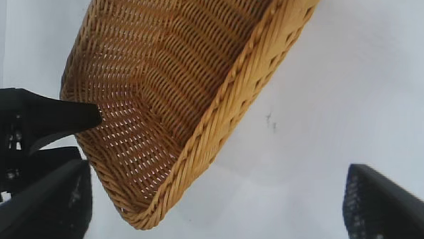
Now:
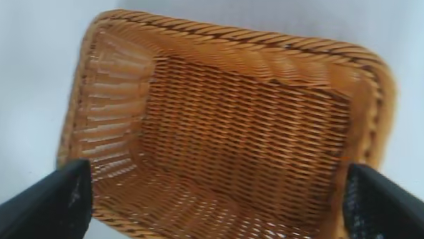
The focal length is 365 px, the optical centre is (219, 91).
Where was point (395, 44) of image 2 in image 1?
out of view
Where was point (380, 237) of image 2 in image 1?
on the gripper
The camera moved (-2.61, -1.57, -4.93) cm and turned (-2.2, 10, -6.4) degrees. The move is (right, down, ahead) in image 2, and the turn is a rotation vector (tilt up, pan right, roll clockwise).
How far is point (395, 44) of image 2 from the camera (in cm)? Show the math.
In image 1: out of view, so can't triangulate
Estimated depth ≈ 30.2 cm
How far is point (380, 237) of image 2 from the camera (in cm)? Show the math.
In image 1: it moves with the camera, so can't triangulate
Estimated depth ≈ 9.9 cm
